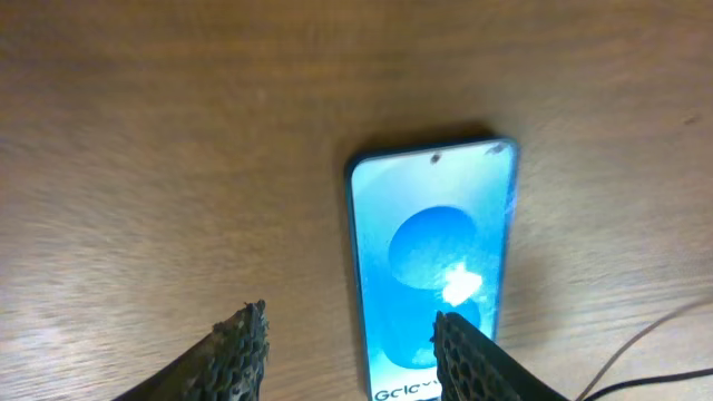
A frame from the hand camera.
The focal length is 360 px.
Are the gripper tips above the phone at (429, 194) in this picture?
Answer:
No
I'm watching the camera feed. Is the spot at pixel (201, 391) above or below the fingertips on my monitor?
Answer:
Below
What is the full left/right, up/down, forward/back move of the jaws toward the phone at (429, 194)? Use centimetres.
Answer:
Right by 3.0 cm, then up by 1.1 cm, then forward by 6.2 cm
